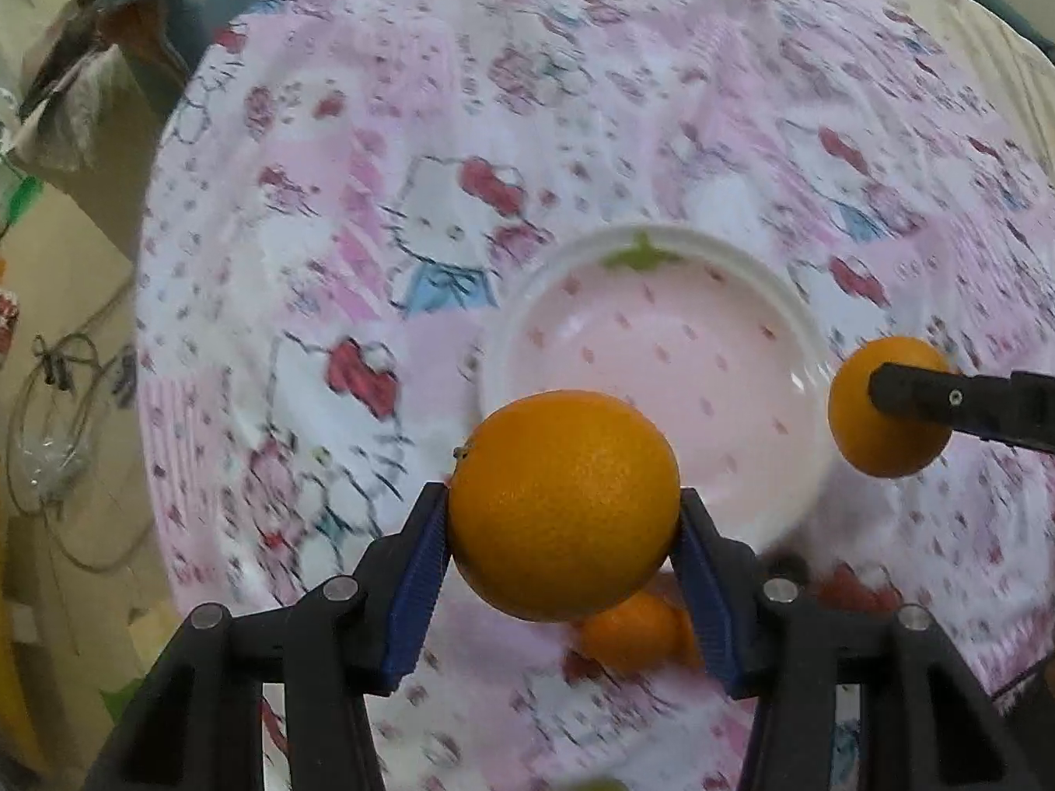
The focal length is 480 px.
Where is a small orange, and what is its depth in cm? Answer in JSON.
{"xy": [562, 488], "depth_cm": 9.7}
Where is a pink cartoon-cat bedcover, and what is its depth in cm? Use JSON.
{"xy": [441, 106], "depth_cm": 33.4}
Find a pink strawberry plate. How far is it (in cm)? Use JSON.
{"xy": [665, 316], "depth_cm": 28.5}
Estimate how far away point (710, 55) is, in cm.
37.7
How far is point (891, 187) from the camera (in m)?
0.332
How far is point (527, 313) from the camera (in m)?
0.261
